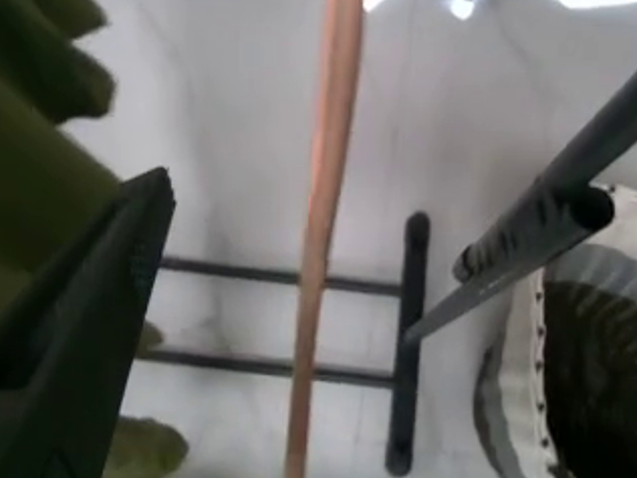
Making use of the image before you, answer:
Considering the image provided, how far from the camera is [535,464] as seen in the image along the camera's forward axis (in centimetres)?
61.5

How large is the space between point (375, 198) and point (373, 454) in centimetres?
40.8

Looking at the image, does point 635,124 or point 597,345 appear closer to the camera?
point 635,124

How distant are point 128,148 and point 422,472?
28.07 inches

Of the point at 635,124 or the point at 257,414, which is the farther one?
the point at 257,414

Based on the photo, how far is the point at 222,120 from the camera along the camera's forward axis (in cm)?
113.9

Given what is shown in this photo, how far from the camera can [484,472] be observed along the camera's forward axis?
100.1 centimetres

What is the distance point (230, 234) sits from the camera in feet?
3.562

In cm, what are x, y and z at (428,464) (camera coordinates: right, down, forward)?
(17.1, 34.3, 100.5)

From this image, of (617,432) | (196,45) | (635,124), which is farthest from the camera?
(196,45)

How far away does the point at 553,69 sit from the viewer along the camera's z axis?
3.802 ft

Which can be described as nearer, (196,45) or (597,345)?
(597,345)

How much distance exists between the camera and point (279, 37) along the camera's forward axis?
1.181m

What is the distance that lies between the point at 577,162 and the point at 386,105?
872 mm

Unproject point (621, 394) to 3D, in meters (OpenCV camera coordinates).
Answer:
(0.474, 0.241, 0.990)

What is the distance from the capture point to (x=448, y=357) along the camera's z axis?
103.9 cm

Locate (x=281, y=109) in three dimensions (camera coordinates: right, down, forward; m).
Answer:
(-0.062, -0.230, 1.144)

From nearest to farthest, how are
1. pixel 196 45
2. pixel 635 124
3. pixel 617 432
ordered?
pixel 635 124
pixel 617 432
pixel 196 45

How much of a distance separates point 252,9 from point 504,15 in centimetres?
47.3

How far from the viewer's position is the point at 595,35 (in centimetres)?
118.1

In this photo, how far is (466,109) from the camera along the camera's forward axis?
113.6 cm

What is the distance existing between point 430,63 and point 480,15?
14.4cm

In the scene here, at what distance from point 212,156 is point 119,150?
0.515ft
